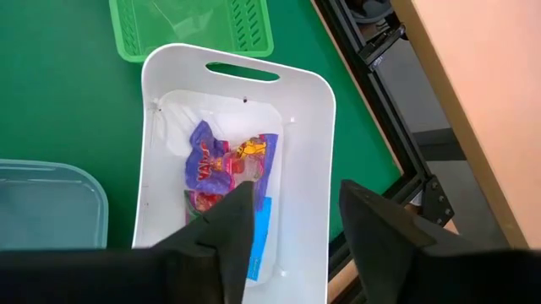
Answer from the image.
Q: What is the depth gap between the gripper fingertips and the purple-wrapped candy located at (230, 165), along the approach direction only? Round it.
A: Along the tool axis, the purple-wrapped candy located at (230, 165) sits beyond the tool tip by 0.12 m.
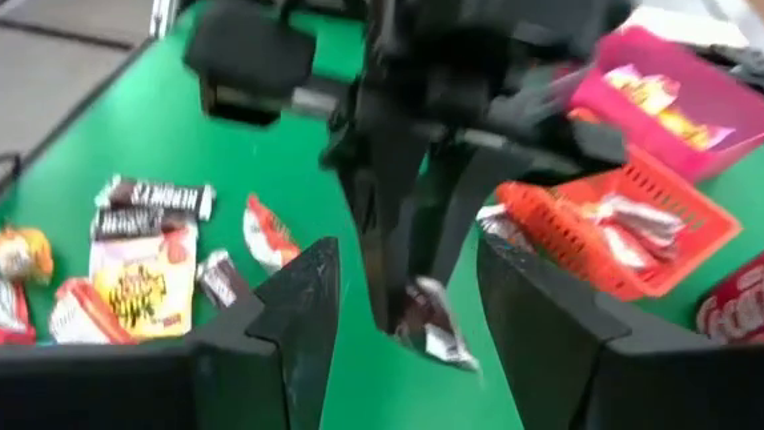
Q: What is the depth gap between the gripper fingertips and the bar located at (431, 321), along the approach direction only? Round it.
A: Along the tool axis, the bar located at (431, 321) sits beyond the tool tip by 0.03 m.
